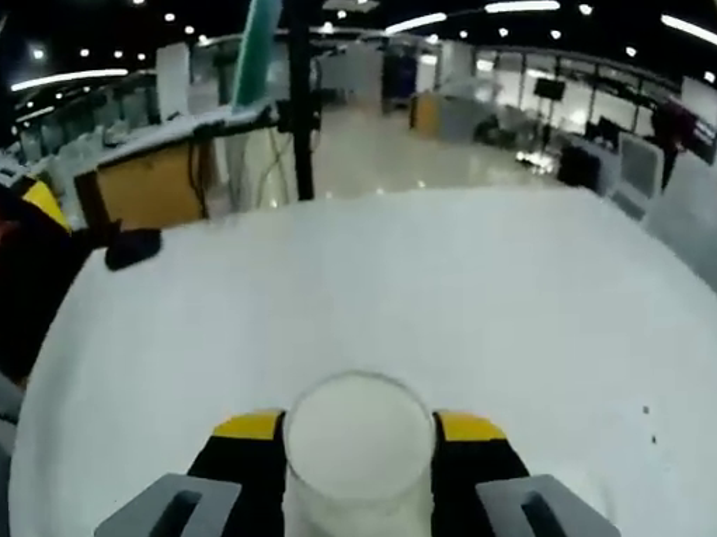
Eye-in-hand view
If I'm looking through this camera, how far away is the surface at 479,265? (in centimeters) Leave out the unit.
33
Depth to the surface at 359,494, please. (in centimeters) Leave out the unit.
7
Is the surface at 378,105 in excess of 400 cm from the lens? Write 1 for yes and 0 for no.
1
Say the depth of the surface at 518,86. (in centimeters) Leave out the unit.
399
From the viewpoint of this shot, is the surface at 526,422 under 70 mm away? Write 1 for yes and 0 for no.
0
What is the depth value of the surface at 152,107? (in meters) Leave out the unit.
4.67
